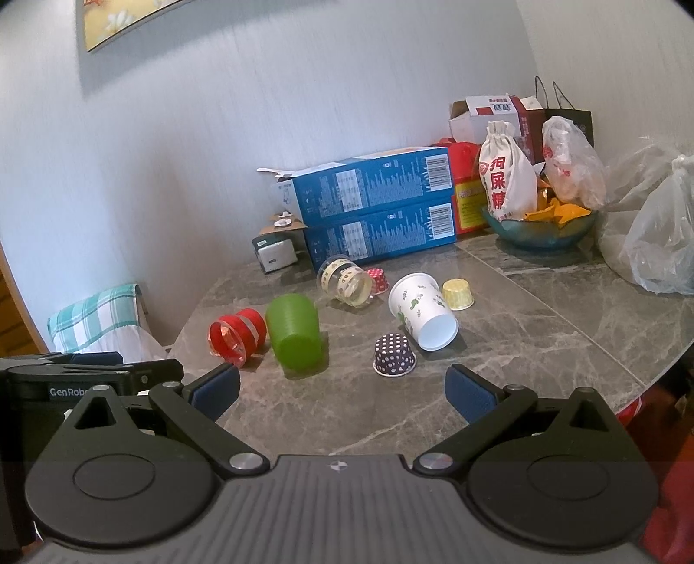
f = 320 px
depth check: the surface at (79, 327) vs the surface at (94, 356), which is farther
The surface at (79, 327).
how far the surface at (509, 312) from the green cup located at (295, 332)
26.9 centimetres.
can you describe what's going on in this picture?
a two-fingered gripper is open in front of a grey marble-look table with several cups and small paper cases scattered on it. behind them are boxes, a bowl with bags in it and some clear plastic bags. a pale wall fills the background, with part of a picture hanging at the top left.
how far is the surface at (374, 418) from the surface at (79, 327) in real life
97.7 centimetres.
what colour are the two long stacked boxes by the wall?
they're blue.
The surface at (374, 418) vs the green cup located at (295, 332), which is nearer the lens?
The surface at (374, 418).
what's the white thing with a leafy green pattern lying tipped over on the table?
a cup
